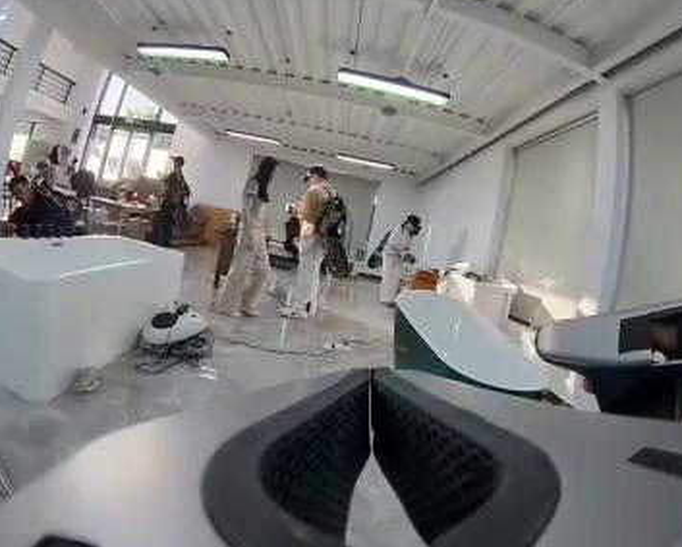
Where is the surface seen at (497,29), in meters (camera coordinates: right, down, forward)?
(1.132, -1.758, 1.499)

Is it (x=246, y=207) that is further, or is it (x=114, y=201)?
(x=114, y=201)

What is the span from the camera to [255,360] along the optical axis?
2.08 m

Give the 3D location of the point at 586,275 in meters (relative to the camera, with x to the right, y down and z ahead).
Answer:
(1.917, 0.076, 1.864)

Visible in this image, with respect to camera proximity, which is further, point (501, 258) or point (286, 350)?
point (501, 258)

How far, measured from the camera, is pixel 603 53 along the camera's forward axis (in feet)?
4.47

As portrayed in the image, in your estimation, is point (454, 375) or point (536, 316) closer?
point (454, 375)

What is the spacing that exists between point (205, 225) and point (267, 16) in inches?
161.82

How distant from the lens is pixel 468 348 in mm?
1688

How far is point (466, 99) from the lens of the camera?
2.99m

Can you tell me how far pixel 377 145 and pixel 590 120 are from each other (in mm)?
3545

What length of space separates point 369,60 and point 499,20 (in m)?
1.55

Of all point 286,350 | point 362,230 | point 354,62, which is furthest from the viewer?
point 362,230

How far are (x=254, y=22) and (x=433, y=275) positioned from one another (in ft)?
13.09

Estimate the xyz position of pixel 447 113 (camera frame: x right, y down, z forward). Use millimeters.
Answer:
(1436, -2165, 3414)

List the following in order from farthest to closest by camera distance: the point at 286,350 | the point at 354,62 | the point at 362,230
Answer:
the point at 362,230 → the point at 354,62 → the point at 286,350

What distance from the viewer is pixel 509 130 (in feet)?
10.29

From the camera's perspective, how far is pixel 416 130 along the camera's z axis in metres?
4.23

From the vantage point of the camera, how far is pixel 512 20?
1.47 m

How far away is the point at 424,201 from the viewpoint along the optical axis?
5.16 meters

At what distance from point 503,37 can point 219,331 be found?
3277 mm

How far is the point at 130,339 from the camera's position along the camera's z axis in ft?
5.54

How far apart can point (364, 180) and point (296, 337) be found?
3510 mm
